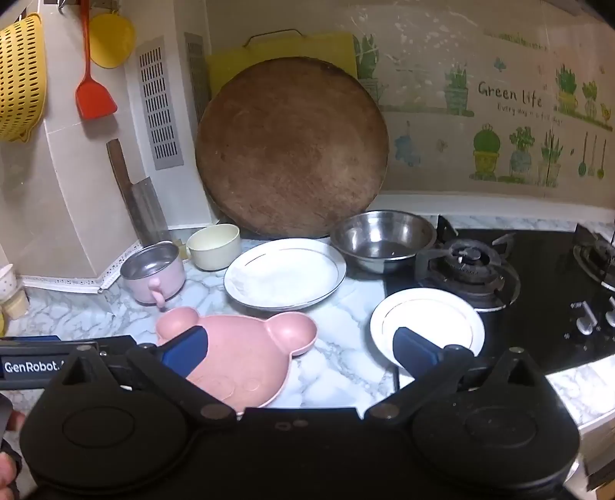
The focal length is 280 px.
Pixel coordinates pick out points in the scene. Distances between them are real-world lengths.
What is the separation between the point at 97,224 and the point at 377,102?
0.63 meters

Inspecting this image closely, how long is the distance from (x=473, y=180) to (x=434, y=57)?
31.9 cm

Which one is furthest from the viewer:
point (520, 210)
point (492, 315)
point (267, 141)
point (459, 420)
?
point (520, 210)

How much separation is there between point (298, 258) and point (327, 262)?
0.06 metres

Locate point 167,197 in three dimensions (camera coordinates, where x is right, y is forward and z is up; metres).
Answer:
(-0.307, 0.599, 0.144)

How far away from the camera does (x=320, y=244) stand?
1.737 feet

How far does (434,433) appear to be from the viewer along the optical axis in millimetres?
46

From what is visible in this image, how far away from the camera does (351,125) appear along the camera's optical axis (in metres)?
0.47

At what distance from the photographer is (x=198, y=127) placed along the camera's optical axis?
52.9cm

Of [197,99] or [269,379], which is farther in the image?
[197,99]

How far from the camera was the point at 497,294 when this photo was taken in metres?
0.37

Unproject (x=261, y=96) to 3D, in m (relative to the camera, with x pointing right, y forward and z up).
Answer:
(-0.071, 0.452, 0.294)

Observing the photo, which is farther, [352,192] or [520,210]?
[520,210]

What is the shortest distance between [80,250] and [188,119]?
330mm

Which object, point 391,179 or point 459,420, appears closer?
point 459,420

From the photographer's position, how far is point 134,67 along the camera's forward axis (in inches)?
17.02

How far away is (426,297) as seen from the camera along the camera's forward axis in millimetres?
390

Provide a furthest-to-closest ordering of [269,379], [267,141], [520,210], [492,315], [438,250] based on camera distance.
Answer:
[520,210] > [267,141] > [438,250] > [492,315] > [269,379]

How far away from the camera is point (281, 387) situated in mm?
281

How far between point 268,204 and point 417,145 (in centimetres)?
37.2

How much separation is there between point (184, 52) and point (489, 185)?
77.8 centimetres

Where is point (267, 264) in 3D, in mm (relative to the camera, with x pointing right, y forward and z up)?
(-63, 531, -7)

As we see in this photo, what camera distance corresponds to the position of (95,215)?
42.8cm
